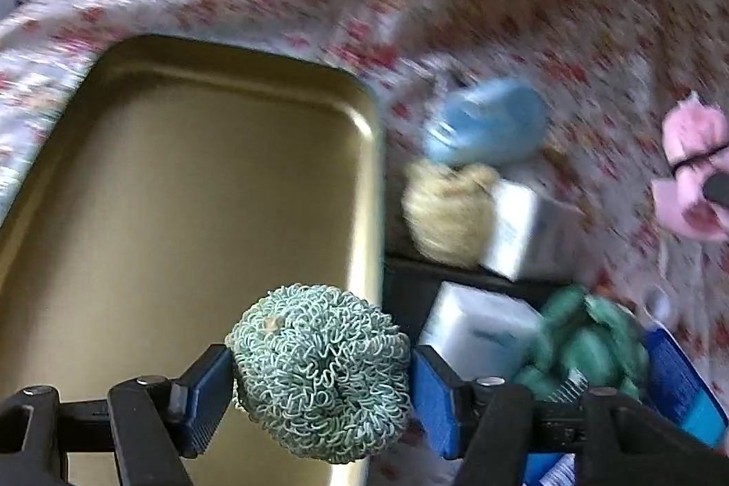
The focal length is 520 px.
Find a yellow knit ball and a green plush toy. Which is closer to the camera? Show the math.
Yellow knit ball: pixel (448, 214), depth: about 27.0 cm
Green plush toy: pixel (587, 346), depth: about 21.6 cm
Comparison: 21.6 < 27.0
Answer: green plush toy
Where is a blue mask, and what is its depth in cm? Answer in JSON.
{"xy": [487, 120], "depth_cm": 28.4}
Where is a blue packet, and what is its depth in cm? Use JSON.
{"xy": [681, 394], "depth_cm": 24.4}
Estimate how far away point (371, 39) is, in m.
0.390
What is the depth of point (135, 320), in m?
0.245
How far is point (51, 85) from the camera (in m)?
0.318
